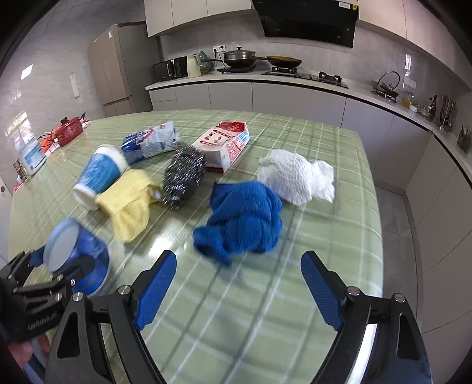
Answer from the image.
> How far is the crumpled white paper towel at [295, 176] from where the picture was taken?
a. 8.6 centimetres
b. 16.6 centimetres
b. 16.6 centimetres
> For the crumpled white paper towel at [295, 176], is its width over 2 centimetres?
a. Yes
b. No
a. Yes
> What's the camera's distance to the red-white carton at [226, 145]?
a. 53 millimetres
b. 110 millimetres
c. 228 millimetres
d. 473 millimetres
c. 228 millimetres
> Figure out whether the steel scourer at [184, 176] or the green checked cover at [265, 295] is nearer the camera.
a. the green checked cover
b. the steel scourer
a. the green checked cover
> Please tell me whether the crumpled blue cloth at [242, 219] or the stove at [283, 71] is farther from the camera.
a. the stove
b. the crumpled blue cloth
a. the stove
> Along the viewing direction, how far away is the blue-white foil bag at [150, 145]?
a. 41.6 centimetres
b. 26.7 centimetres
b. 26.7 centimetres
